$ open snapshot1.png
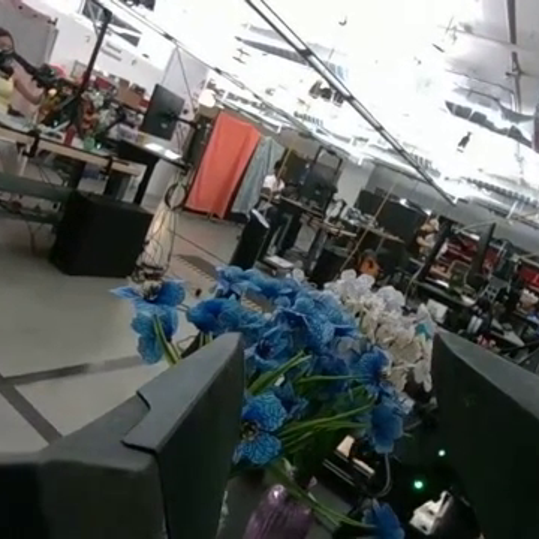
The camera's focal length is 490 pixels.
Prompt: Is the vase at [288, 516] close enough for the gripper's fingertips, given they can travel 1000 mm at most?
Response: yes

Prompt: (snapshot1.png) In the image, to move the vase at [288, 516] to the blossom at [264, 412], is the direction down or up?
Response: up

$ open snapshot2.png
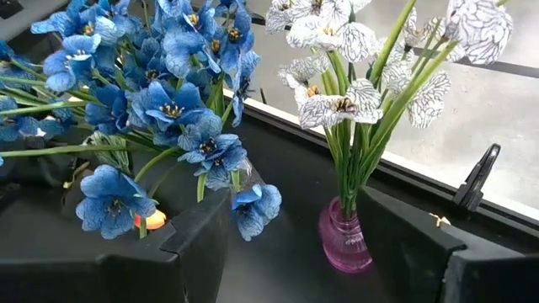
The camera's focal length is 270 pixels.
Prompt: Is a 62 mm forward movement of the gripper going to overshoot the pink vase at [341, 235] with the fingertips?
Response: no

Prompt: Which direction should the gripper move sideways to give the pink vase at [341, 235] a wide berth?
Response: left

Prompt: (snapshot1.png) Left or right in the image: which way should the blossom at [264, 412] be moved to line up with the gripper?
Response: right

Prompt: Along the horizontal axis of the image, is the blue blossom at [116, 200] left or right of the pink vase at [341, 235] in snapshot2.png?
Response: left

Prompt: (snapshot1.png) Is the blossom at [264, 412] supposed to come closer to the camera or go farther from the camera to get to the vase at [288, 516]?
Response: farther

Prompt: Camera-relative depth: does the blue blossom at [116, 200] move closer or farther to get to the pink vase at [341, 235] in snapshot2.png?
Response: farther

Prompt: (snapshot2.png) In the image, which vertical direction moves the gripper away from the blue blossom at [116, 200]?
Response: up

